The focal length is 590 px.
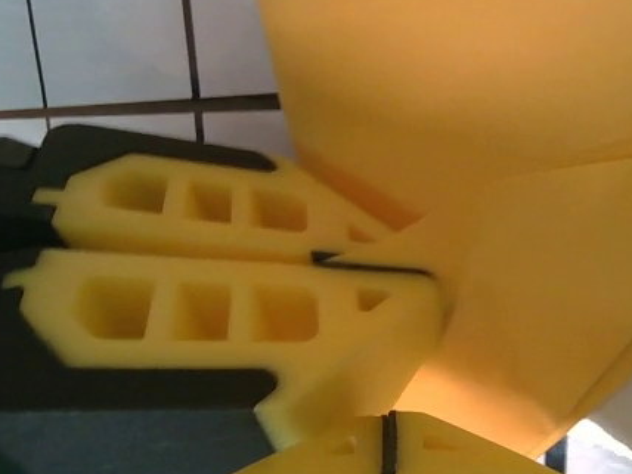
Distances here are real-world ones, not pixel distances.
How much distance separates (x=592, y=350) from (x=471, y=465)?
0.031 meters

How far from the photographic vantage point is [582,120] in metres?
0.084

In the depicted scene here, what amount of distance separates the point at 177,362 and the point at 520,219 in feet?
0.183

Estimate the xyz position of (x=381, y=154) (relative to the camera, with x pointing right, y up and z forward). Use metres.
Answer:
(0.013, 0.016, 0.113)

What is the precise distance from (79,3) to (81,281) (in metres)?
0.139

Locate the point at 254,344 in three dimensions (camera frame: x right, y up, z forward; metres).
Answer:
(-0.008, -0.015, 0.082)

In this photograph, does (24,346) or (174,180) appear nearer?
(24,346)

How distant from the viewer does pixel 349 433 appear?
0.269ft

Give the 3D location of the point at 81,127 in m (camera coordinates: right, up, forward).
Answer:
(-0.042, 0.020, 0.111)

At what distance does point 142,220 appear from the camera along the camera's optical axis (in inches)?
3.80

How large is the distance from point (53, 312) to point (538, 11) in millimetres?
82

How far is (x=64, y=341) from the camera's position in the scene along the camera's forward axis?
3.09 inches

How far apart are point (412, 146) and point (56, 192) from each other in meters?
0.061

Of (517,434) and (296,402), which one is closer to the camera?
(296,402)

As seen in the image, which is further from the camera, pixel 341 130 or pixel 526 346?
pixel 341 130

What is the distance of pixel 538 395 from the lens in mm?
95

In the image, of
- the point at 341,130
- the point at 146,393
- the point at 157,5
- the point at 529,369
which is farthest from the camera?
the point at 157,5

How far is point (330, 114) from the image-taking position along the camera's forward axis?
12.2 centimetres

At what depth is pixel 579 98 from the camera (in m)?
0.083

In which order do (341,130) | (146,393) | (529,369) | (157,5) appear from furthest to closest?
(157,5)
(341,130)
(529,369)
(146,393)

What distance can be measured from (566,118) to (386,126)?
0.036m

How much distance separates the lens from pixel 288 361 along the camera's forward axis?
0.267 ft

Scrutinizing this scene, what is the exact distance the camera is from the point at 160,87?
0.549 feet
